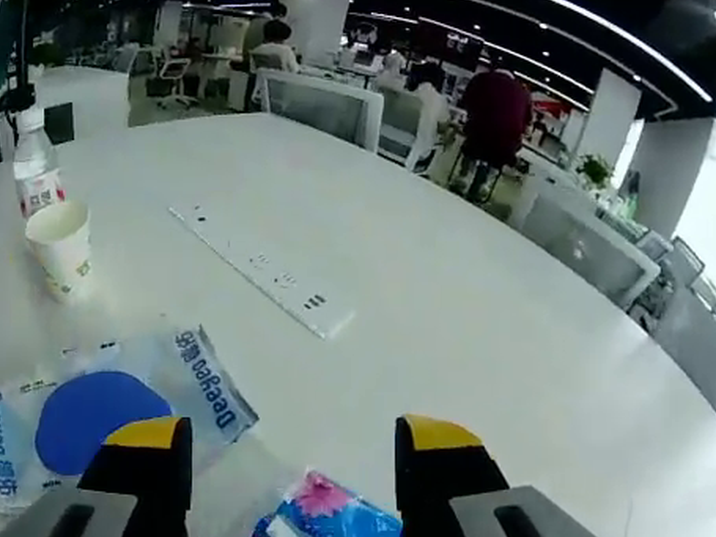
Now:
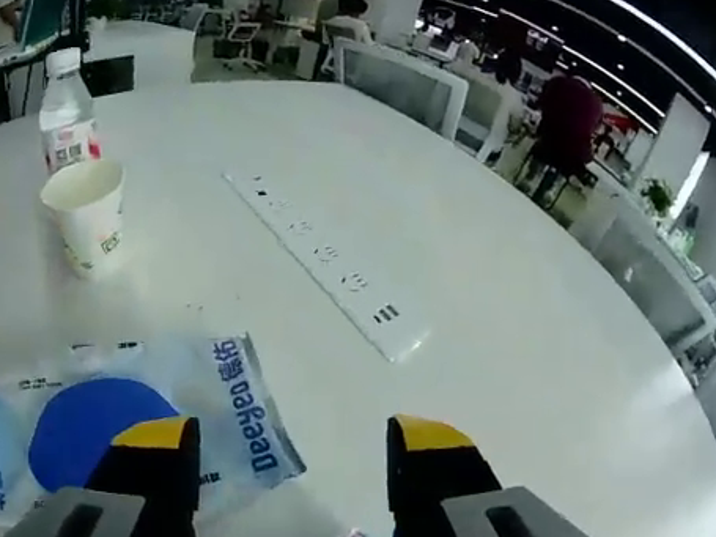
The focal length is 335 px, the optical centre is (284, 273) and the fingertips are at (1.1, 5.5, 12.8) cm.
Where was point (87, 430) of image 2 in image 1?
[85, 417]
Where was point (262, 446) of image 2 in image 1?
[222, 405]
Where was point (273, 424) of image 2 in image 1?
[229, 387]
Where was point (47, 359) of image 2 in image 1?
[42, 364]
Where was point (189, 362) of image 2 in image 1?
[157, 352]
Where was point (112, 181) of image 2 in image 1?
[81, 218]
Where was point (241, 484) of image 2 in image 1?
[210, 440]
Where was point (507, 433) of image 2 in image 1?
[447, 388]
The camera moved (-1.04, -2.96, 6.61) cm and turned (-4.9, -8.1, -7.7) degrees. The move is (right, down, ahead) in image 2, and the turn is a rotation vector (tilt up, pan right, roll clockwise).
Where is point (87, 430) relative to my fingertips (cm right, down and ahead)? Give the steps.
In image 1: (85, 417)
Lens distortion: too large to triangulate
Depth ≈ 16.6 cm
Right of the camera ≈ -12.4 cm
Down from the camera ≈ 9.9 cm
Offset = (right, down, depth) - fingertips = (-12.4, 9.9, 16.6) - (1.1, 5.5, 12.8) = (-13.5, 4.4, 3.8) cm
Is that point where the fingertips would close? no
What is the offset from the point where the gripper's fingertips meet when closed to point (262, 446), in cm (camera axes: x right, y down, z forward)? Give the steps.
In image 1: (222, 405)
Lens distortion: too large to triangulate
Depth ≈ 17.9 cm
Right of the camera ≈ -1.3 cm
Down from the camera ≈ 10.3 cm
Offset = (right, down, depth) - fingertips = (-1.3, 10.3, 17.9) - (1.1, 5.5, 12.8) = (-2.4, 4.8, 5.1) cm
Is that point where the fingertips would close? no
